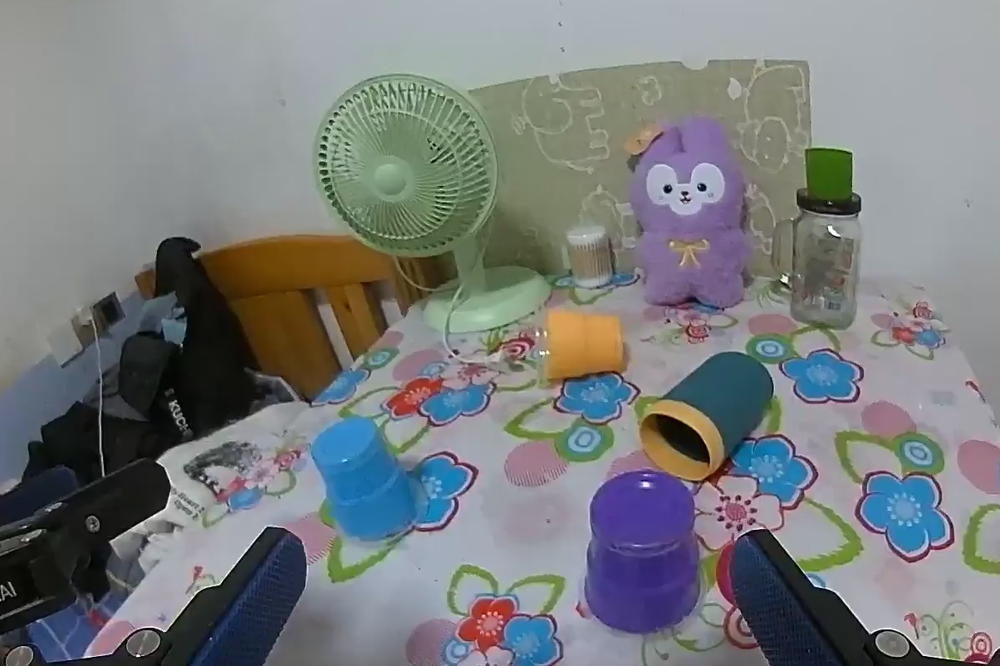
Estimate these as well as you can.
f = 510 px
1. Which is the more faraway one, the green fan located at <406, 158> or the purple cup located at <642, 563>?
the green fan
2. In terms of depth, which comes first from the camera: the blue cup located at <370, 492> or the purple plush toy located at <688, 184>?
the blue cup
